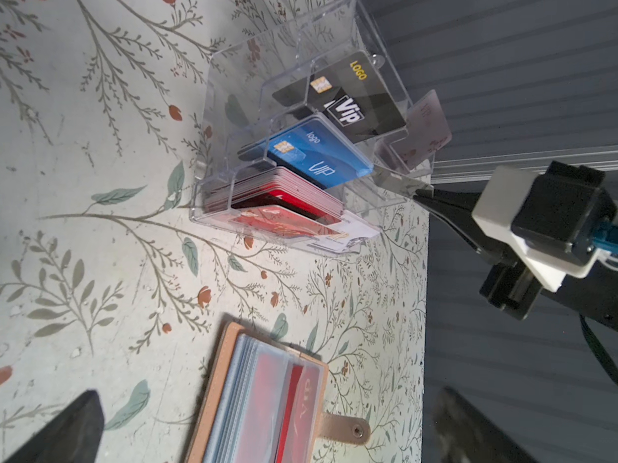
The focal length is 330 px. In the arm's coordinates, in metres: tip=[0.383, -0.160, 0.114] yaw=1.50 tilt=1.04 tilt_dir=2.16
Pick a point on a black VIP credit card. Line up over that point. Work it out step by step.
Black VIP credit card: pixel (346, 91)
Spot straight below the gripper: (86, 350)
Gap right in the image ≈ 0.096 m
Gap up in the image ≈ 0.126 m
Image right, in the arm's axes = (cos(yaw), sin(yaw)) = (cos(1.50), sin(1.50)) = (0.071, 0.997)
Image up, in the arm's axes = (-sin(yaw), cos(yaw)) = (-0.997, 0.071)
Move = gap right × image right + gap up × image up = 0.096 × (0.071, 0.997) + 0.126 × (-0.997, 0.071) = (-0.119, 0.105) m
Goal = tip + move = (0.383, -0.160) + (-0.119, 0.105) = (0.264, -0.055) m
Distance to move = √((-0.119)² + 0.105²) = 0.159 m
Already lined up (within 0.02 m)? 0.159 ≥ 0.02, so no
